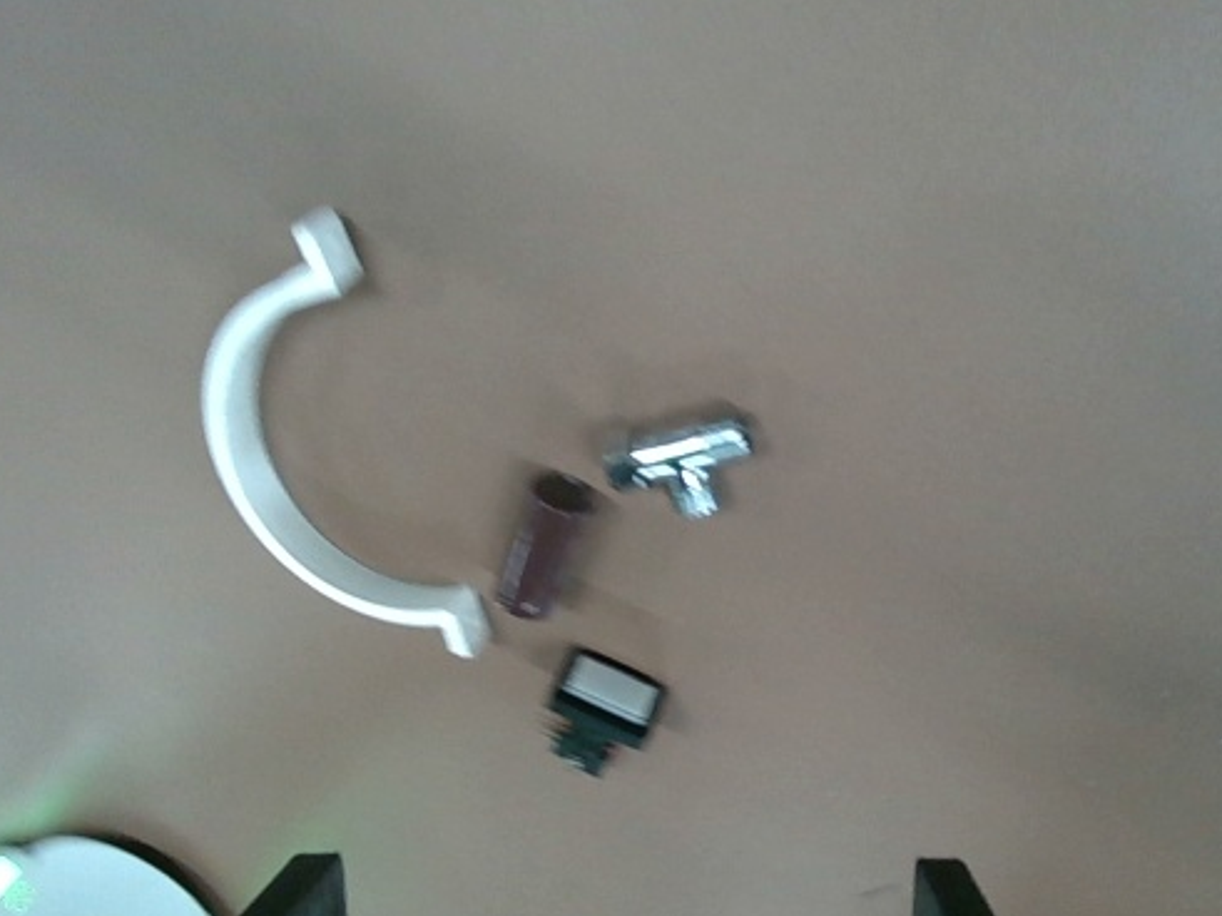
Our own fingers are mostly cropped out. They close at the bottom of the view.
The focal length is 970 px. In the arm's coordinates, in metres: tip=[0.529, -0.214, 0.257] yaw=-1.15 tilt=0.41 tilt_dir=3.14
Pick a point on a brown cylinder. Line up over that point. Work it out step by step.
Brown cylinder: at (543, 543)
Spot straight below the gripper: (773, 420)
Gap right in the image: about -0.094 m
Gap up in the image: about -0.051 m
Image right, in the arm's axes = (cos(yaw), sin(yaw)) = (cos(-1.15), sin(-1.15)) = (0.408, -0.913)
Image up, in the arm's axes = (-sin(yaw), cos(yaw)) = (0.913, 0.408)
Move = gap right * image right + gap up * image up = -0.094 * (0.408, -0.913) + (-0.051) * (0.913, 0.408) = (-0.085, 0.065) m
Target = tip + move = (0.529, -0.214) + (-0.085, 0.065) = (0.444, -0.149) m
Length of the move = sqrt((-0.085)^2 + 0.065^2) = 0.107 m
Already lined up (within 0.02 m)? 0.107 >= 0.02, so no
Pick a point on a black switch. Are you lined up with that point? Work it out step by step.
Black switch: at (603, 705)
Spot straight below the gripper: (773, 420)
Gap right in the image: about -0.073 m
Gap up in the image: about -0.133 m
Image right, in the arm's axes = (cos(yaw), sin(yaw)) = (cos(-1.15), sin(-1.15)) = (0.408, -0.913)
Image up, in the arm's axes = (-sin(yaw), cos(yaw)) = (0.913, 0.408)
Move = gap right * image right + gap up * image up = -0.073 * (0.408, -0.913) + (-0.133) * (0.913, 0.408) = (-0.151, 0.012) m
Target = tip + move = (0.529, -0.214) + (-0.151, 0.012) = (0.378, -0.202) m
Length of the move = sqrt((-0.151)^2 + 0.012^2) = 0.151 m
Lined up (within 0.02 m)? 0.151 >= 0.02, so no
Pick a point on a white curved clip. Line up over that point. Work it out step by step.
White curved clip: at (252, 466)
Spot straight below the gripper: (773, 420)
Gap right in the image: about -0.237 m
Gap up in the image: about -0.031 m
Image right, in the arm's axes = (cos(yaw), sin(yaw)) = (cos(-1.15), sin(-1.15)) = (0.408, -0.913)
Image up, in the arm's axes = (-sin(yaw), cos(yaw)) = (0.913, 0.408)
Move = gap right * image right + gap up * image up = -0.237 * (0.408, -0.913) + (-0.031) * (0.913, 0.408) = (-0.125, 0.204) m
Target = tip + move = (0.529, -0.214) + (-0.125, 0.204) = (0.404, -0.010) m
Length of the move = sqrt((-0.125)^2 + 0.204^2) = 0.239 m
Already lined up (within 0.02 m)? 0.239 >= 0.02, so no
